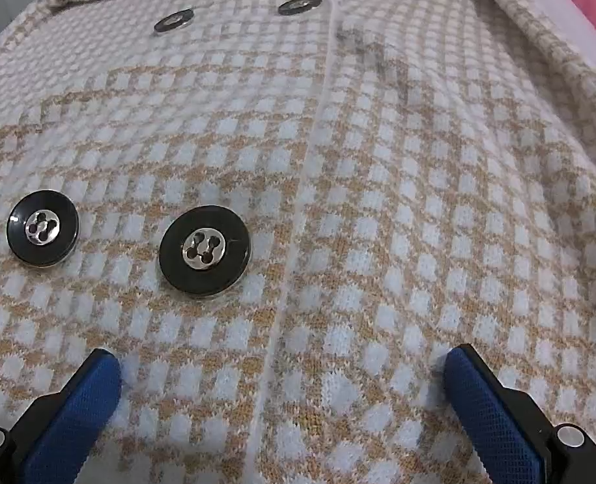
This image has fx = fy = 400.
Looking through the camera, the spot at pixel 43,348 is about ten centimetres away.
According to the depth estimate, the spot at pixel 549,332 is ten centimetres from the camera.
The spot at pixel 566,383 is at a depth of ten centimetres.
